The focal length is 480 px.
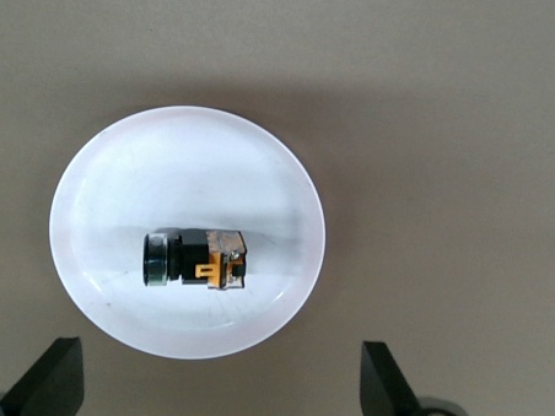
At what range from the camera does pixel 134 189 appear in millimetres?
325

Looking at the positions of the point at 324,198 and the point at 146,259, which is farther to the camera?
the point at 324,198

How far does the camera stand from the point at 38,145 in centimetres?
31.2

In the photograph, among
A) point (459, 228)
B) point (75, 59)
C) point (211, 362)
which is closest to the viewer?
point (75, 59)

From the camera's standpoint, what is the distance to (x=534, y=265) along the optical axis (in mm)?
368

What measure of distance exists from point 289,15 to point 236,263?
0.534 feet

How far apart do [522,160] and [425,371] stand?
182mm

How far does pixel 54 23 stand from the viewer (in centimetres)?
28.6

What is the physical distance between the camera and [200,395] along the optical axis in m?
0.389

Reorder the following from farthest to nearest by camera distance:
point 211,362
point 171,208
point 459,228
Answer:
1. point 211,362
2. point 459,228
3. point 171,208

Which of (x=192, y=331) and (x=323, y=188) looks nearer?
(x=323, y=188)

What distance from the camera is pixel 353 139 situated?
0.325 m

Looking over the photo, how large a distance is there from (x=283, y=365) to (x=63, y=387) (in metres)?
0.267

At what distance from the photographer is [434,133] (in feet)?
1.075

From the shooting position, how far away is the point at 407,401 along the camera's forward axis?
120 mm

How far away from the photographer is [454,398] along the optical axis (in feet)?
1.330

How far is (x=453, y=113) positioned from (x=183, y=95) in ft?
0.598

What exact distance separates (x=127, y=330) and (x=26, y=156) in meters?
0.144

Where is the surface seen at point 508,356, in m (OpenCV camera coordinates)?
(0.186, 0.119, 0.395)

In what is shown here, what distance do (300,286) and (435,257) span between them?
0.340ft

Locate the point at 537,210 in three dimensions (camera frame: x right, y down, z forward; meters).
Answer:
(0.189, 0.001, 0.352)

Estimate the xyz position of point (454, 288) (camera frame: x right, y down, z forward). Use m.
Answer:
(0.134, 0.061, 0.370)

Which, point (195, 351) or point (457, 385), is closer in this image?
point (195, 351)
